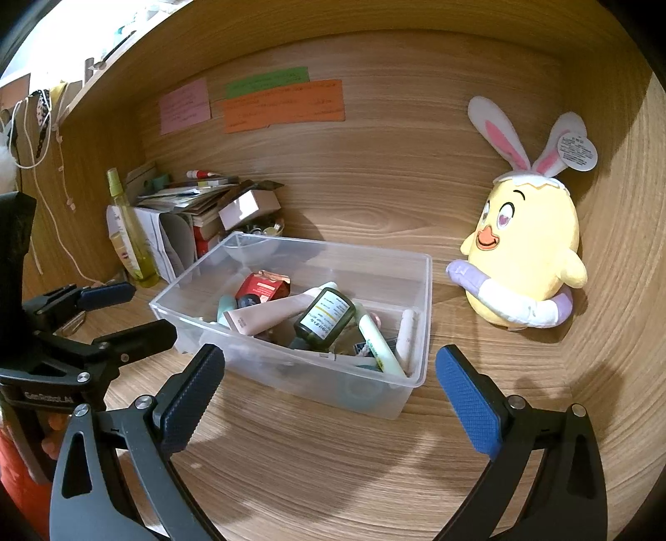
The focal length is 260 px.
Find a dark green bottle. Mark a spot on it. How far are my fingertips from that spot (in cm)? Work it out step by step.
Where the fingertips would meet: at (329, 347), depth ≈ 12.9 cm
Dark green bottle: at (323, 318), depth ≈ 23.7 cm
Forward = object depth - fingertip depth = 23.7 - 12.9 = 10.8 cm
Right of the fingertips ≈ -0.5 cm
Down from the fingertips ≈ 0.3 cm
Straight-line distance = √(forward² + right² + down²) = √(10.8² + (-0.5)² + 0.3²) = 10.8 cm
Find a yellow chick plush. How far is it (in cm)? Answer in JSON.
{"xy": [526, 258], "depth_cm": 18.7}
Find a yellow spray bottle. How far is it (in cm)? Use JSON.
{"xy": [131, 227], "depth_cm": 32.5}
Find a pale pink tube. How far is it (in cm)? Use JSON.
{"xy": [267, 314], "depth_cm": 24.4}
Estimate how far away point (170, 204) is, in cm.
31.8
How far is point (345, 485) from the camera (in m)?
0.15
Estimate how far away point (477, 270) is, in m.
0.23
